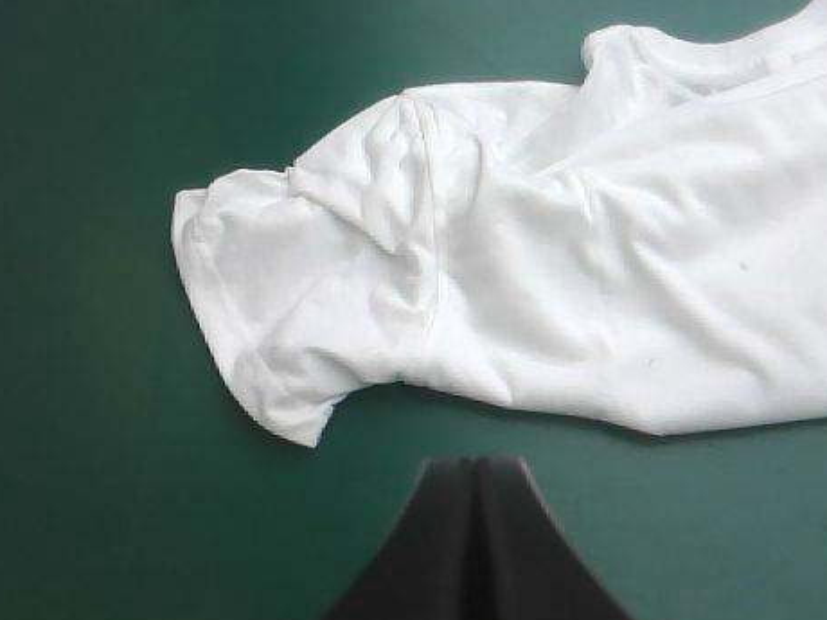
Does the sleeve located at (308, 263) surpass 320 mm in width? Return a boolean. False
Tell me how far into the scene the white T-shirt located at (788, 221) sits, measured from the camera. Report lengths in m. Approximately 0.471 m
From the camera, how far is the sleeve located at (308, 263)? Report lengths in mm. Approximately 482 mm
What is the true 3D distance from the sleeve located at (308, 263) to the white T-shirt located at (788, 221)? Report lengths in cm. Approximately 25.7 cm
